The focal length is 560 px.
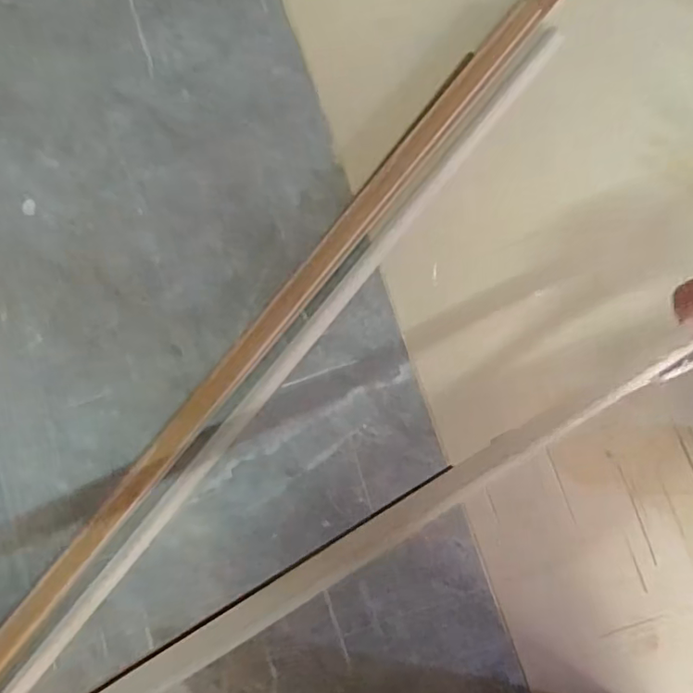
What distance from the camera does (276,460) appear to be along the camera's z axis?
0.649 metres

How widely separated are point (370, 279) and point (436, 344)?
11.5cm

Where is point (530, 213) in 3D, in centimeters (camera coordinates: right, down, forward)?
(21.9, -14.5, 68.8)

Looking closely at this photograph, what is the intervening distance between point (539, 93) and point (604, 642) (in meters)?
0.645

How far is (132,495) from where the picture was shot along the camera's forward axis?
648mm

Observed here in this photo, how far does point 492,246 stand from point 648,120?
0.258m

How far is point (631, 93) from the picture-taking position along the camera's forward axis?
732 millimetres

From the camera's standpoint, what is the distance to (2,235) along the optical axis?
799mm

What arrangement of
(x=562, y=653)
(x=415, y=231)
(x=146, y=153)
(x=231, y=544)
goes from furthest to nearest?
(x=146, y=153) > (x=415, y=231) > (x=231, y=544) > (x=562, y=653)

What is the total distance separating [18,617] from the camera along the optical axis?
621 mm

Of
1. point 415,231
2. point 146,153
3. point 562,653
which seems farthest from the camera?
point 146,153

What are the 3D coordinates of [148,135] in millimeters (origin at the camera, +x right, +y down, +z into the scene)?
(-251, -256, 811)

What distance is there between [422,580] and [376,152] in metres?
0.521

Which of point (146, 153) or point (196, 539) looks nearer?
point (196, 539)

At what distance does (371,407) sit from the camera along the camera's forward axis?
652mm

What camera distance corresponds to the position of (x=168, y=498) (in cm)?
65.0

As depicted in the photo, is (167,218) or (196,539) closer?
(196,539)

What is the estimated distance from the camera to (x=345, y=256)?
2.317 ft

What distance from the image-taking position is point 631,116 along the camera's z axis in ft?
2.410

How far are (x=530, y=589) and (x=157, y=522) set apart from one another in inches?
17.00

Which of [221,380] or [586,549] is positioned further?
[221,380]

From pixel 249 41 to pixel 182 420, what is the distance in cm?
51.5

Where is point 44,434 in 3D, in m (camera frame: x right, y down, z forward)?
(-0.367, 0.118, 0.705)
